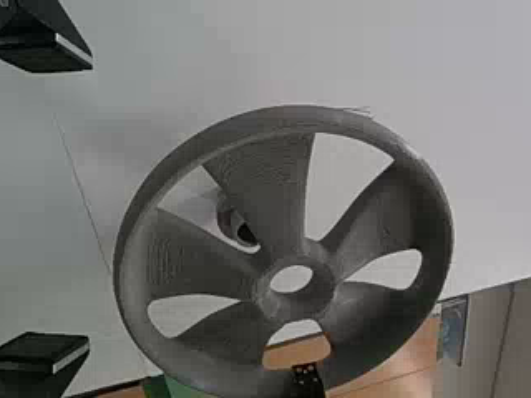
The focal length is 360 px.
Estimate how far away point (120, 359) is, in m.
0.568
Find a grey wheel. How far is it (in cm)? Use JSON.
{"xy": [175, 261], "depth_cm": 30.3}
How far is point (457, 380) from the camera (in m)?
2.542
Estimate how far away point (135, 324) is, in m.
0.300
